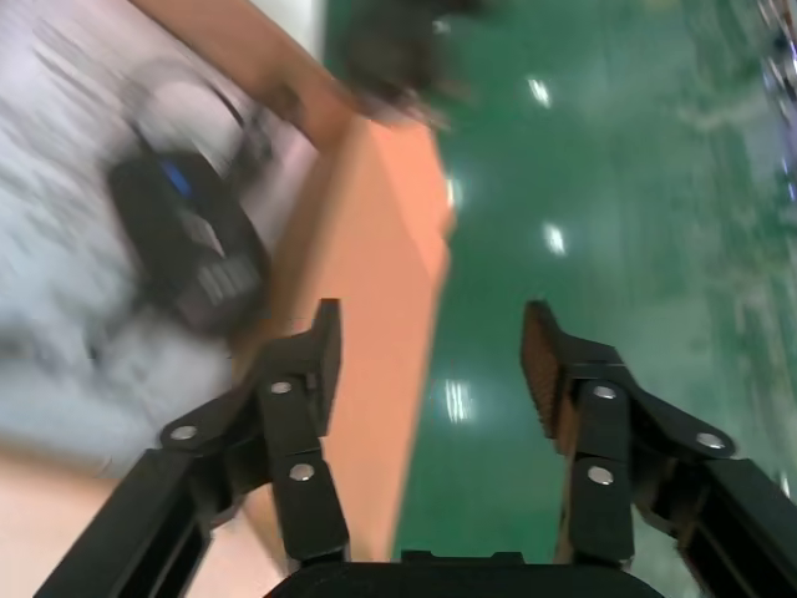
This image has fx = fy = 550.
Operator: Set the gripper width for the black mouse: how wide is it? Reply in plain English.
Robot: About 55 millimeters.
